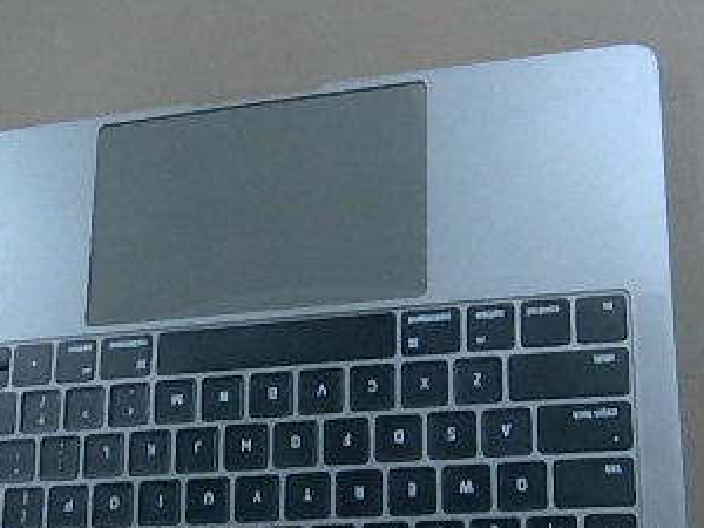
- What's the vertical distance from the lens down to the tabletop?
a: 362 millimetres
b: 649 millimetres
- a
